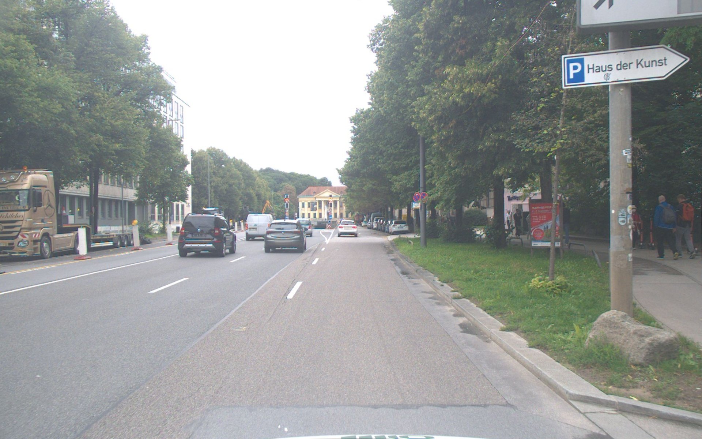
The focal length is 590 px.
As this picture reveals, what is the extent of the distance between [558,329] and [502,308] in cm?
188

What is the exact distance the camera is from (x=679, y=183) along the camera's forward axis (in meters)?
21.8

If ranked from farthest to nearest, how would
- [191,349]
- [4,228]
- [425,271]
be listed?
1. [4,228]
2. [425,271]
3. [191,349]

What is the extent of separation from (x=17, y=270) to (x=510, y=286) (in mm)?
16590

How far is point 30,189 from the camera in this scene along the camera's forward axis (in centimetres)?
2482

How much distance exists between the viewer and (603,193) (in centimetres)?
3455

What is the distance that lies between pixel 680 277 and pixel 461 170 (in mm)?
6895

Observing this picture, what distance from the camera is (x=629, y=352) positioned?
5.57 meters

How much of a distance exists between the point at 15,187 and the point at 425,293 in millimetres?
20275

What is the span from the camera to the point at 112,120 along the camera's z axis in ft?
119

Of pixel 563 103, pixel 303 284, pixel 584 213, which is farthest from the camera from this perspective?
pixel 584 213

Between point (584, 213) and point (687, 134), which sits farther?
point (584, 213)

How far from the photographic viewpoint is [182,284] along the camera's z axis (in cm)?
1381

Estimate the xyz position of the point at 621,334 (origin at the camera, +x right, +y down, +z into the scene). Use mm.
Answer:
(2559, 1094, 5707)

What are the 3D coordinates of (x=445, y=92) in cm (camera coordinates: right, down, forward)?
(253, -337, 1685)

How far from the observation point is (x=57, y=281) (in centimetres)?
1416

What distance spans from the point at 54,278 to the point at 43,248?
11577 millimetres

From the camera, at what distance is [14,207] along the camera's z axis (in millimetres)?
24429

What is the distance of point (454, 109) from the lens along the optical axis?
52.6ft

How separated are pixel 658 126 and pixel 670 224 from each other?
7.39m

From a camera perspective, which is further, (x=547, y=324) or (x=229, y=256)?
(x=229, y=256)

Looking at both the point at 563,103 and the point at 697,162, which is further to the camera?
the point at 697,162

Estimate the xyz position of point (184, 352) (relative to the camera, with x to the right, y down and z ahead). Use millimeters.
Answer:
(-1993, 1504, 6834)
